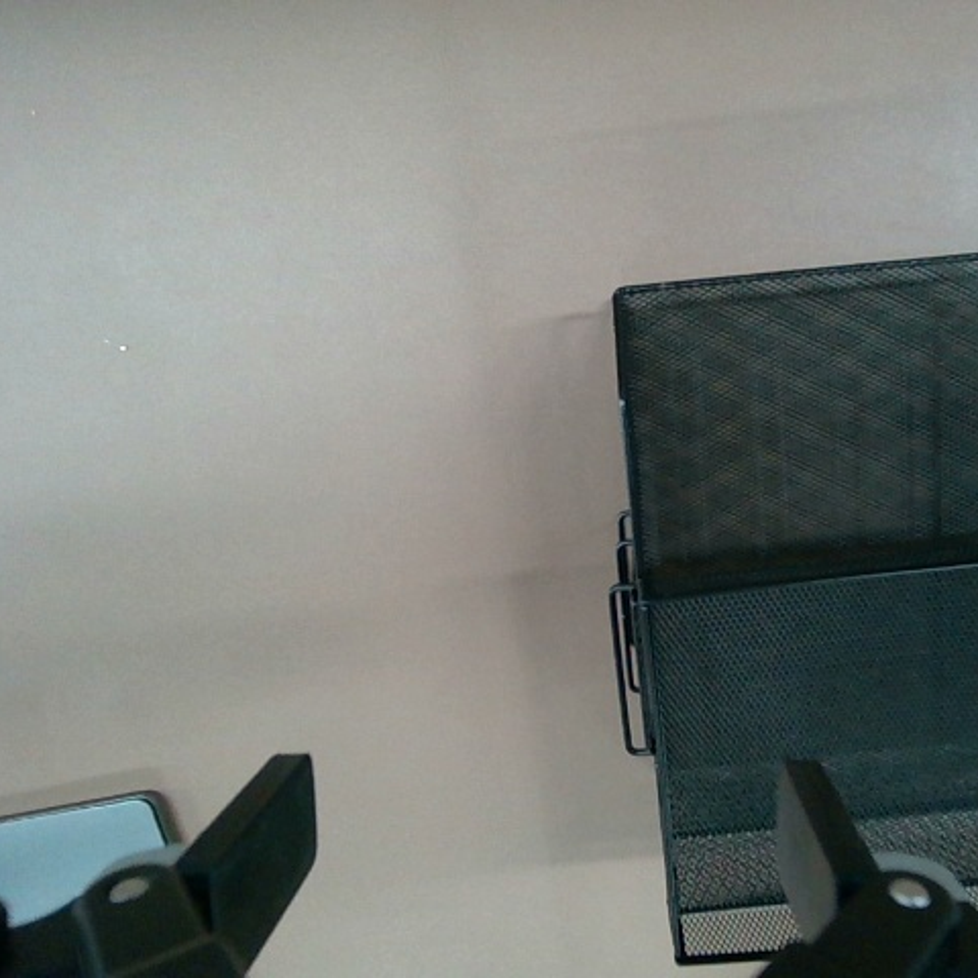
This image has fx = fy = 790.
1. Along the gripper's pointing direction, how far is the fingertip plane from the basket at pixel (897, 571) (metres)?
0.176
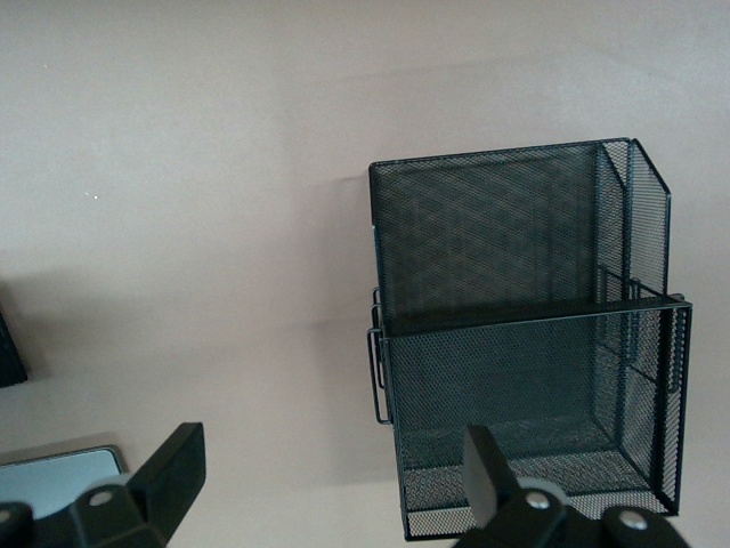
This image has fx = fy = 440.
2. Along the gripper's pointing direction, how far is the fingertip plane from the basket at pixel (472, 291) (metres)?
0.332
